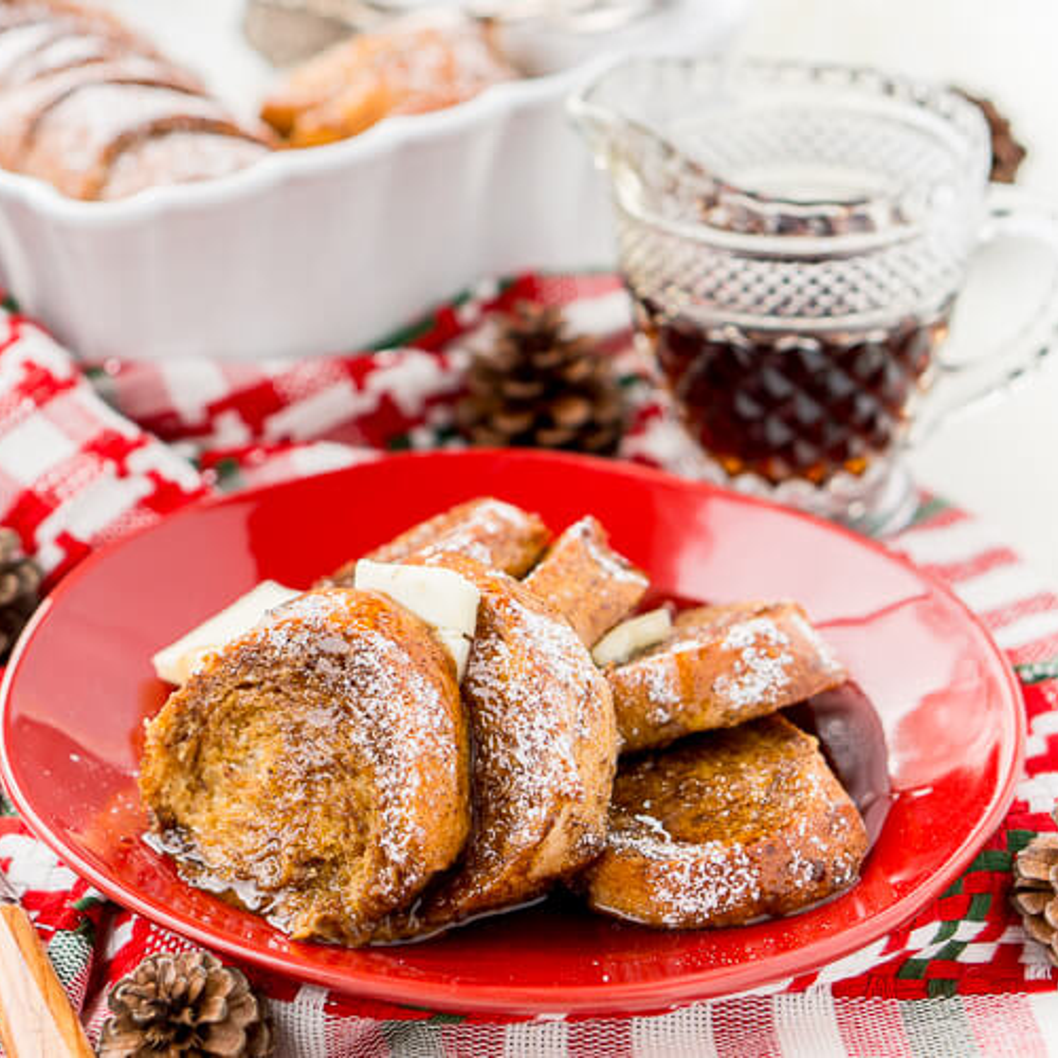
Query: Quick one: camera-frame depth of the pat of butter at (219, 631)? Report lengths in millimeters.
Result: 605 mm, roughly.
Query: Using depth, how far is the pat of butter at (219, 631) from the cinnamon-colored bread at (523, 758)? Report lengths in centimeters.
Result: 10.2 cm or so.
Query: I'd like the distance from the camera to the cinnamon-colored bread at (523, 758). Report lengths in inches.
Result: Looks like 21.0 in.
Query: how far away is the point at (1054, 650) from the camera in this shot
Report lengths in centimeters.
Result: The camera is 66.6 cm from the point at (1054, 650).
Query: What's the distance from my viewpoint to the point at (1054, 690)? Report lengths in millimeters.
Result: Somewhere near 643 mm.
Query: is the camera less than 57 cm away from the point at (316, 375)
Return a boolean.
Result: false
